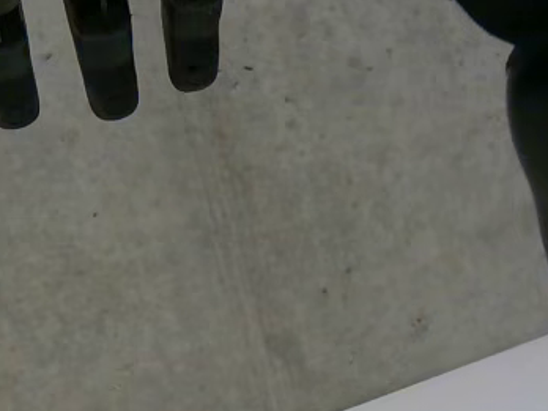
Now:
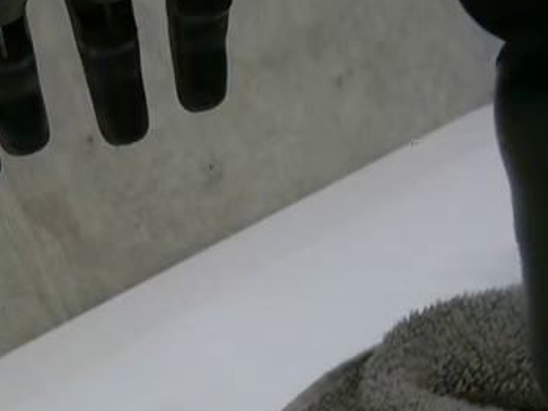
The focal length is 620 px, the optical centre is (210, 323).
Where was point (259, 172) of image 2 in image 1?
[459, 327]
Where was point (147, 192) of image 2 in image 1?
[362, 337]
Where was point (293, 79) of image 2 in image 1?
[504, 251]
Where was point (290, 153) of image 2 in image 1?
[491, 313]
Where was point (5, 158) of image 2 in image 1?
[259, 303]
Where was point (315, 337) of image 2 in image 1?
out of view
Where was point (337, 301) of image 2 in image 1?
out of view
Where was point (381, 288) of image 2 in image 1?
out of view
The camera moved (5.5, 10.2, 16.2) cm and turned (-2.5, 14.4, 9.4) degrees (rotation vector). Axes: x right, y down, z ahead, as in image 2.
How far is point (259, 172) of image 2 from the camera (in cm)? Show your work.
Same point in image 1: (459, 327)
Lens distortion: small
Without the rotation = (459, 327) rotated by (2.5, -14.4, -9.4) degrees = (288, 275)
Disparity in y = 275 − 172 = 103 px
Pixels from centre = 275 − 323 = -48 px
Depth = (focal length × move down − pixels from centre × move ahead) / disparity = (620 × 10.2 − (-48) × 16.2) / 103 = (6324 − (-777.6)) / 103 = 7101.6 / 103 = 68.9 cm
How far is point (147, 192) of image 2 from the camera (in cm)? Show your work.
Same point in image 1: (362, 337)
Lens distortion: small
Without the rotation = (362, 337) rotated by (2.5, -14.4, -9.4) degrees = (202, 298)
Disparity in y = 298 − 192 = 106 px
Pixels from centre = 298 − 323 = -25 px
Depth = (focal length × move down − pixels from centre × move ahead) / disparity = (620 × 10.2 − (-25) × 16.2) / 106 = (6324 − (-405)) / 106 = 6729 / 106 = 63.5 cm
